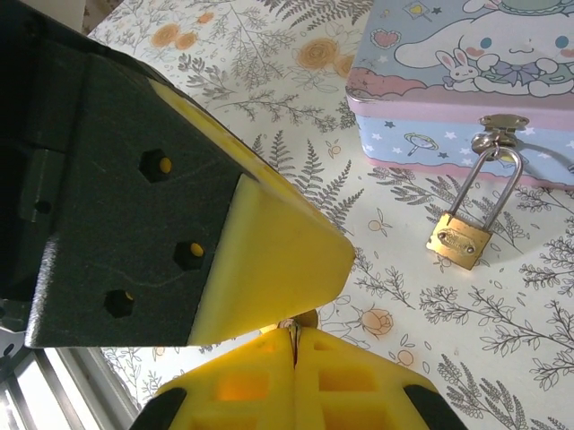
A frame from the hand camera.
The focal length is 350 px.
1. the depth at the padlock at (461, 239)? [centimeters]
Close to 20.7 centimeters.
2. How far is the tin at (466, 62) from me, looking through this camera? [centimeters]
19.1 centimeters or so.
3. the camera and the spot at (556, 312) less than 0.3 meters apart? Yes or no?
Yes
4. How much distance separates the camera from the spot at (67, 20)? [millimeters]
84 millimeters from the camera.
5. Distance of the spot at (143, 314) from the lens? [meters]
It's about 0.066 meters away.
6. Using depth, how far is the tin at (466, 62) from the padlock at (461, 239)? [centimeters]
About 10.0 centimeters, straight-line.
